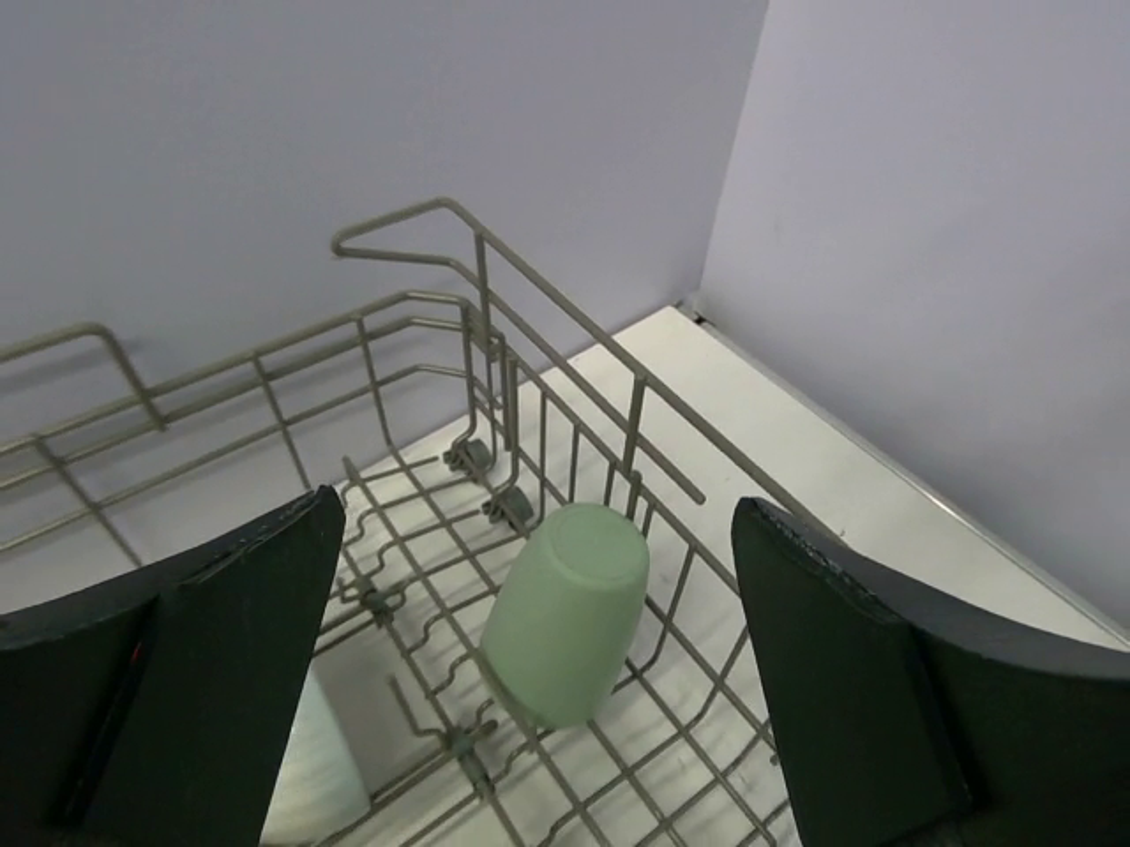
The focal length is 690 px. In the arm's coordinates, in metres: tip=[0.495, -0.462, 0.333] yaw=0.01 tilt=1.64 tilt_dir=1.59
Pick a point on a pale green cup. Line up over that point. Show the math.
Pale green cup: pixel (567, 609)
Spot straight below the gripper: (514, 830)
Error right in the image ≈ 0.019 m
Error up in the image ≈ 0.063 m
Image right, in the arm's axes = (cos(yaw), sin(yaw)) = (cos(0.01), sin(0.01)) = (1.000, 0.010)
Image up, in the arm's axes = (-sin(yaw), cos(yaw)) = (-0.010, 1.000)
Move = error right × image right + error up × image up = 0.019 × (1.000, 0.010) + 0.063 × (-0.010, 1.000) = (0.018, 0.063) m
Target = tip + move = (0.495, -0.462) + (0.018, 0.063) = (0.513, -0.399) m
Length of the move = √(0.018² + 0.063²) = 0.066 m
Already lined up (within 0.02 m)? 0.066 ≥ 0.02, so no
